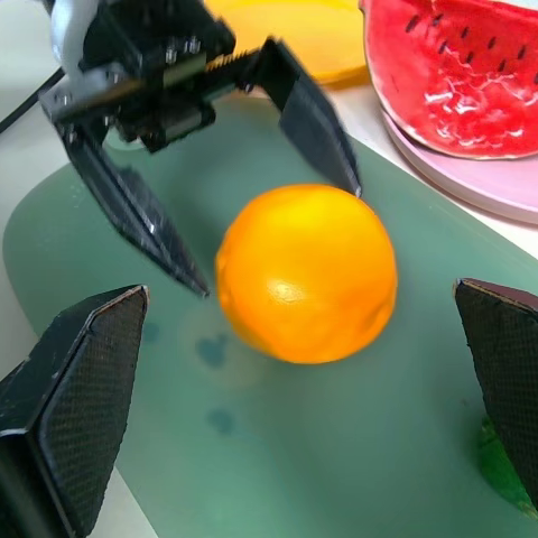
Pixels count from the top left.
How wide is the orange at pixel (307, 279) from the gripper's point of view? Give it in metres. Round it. 0.07
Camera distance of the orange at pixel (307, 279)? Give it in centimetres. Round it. 15
